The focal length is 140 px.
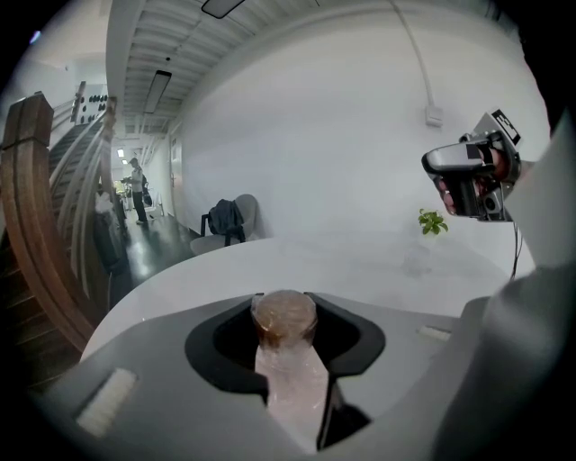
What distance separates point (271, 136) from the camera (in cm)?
87.5

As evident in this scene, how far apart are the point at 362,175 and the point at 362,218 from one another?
0.770 ft

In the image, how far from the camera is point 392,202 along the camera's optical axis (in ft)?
1.911

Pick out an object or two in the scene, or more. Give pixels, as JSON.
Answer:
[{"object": "small bottle", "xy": [287, 338]}]

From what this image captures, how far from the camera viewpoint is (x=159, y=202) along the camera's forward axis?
3.501 m

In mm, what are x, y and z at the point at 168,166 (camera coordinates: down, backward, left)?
(-1489, -2490, 2802)

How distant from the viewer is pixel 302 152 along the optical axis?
78.6cm

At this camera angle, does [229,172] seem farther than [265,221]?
Yes

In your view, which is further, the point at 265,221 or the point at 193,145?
the point at 193,145

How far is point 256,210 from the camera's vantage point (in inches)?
44.48

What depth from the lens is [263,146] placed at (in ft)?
3.066

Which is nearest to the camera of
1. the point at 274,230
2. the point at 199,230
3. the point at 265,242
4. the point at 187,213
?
the point at 265,242

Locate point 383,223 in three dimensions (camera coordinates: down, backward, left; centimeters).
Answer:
(-2.3, -63.4, -52.5)

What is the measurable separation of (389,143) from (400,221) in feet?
1.310

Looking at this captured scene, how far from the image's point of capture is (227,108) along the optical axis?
1049 mm

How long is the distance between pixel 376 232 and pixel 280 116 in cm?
97.8

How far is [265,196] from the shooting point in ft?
3.426

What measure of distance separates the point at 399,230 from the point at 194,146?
241.7cm
